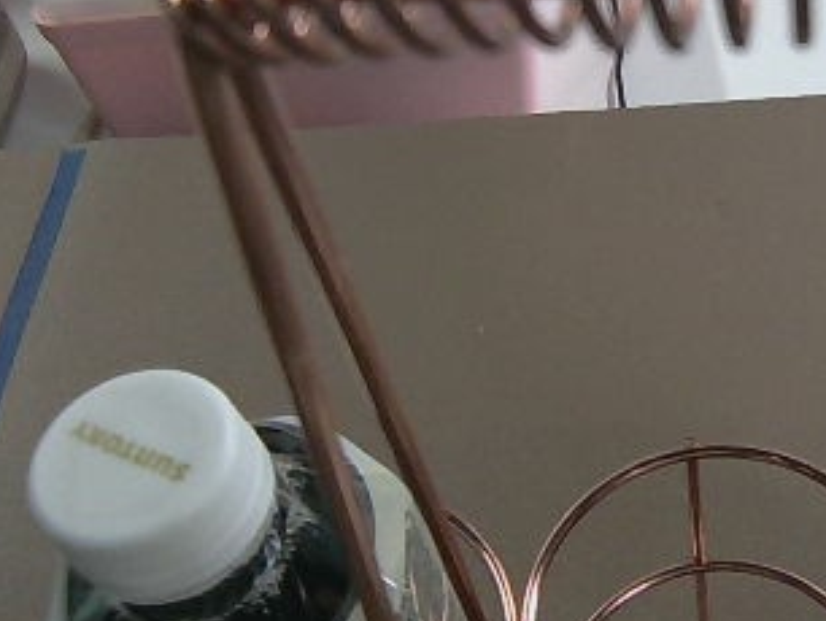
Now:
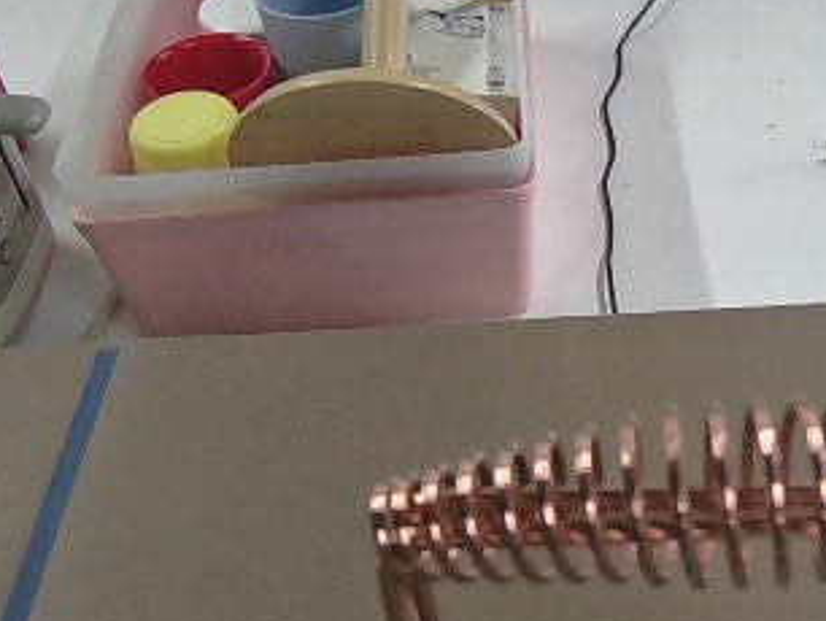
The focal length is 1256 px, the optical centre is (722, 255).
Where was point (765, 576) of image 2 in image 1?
[789, 373]
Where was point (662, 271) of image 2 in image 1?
[676, 83]
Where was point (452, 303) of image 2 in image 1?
[451, 117]
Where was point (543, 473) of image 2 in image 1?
out of view
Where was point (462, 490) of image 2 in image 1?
out of view
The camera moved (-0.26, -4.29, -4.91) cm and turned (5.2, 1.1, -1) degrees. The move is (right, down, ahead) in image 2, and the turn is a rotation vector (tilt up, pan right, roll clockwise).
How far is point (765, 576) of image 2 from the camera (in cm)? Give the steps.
In image 1: (789, 373)
Lens distortion: small
Without the rotation = (789, 373) rotated by (-5.2, -1.1, 1) degrees = (762, 490)
Parallax in y = 490 - 576 = -86 px
Pixels from centre = 490 - 255 = 235 px
Depth = (focal length · move down - pixels from centre · move ahead) / parallax = (1256 · (-4.29) - 235 · (-4.91)) / (-86) = (-5388.24 - (-1153.85)) / (-86) = -4234.39 / (-86) = 49.2 cm
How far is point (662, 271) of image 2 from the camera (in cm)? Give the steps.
In image 1: (676, 83)
Lens distortion: small
Without the rotation = (676, 83) rotated by (-5.2, -1.1, 1) degrees = (654, 197)
Parallax in y = 197 - 271 = -74 px
Pixels from centre = 197 - 255 = -58 px
Depth = (focal length · move down - pixels from centre · move ahead) / parallax = (1256 · (-4.29) - (-58) · (-4.91)) / (-74) = (-5388.24 - 284.78) / (-74) = -5673.02 / (-74) = 76.7 cm
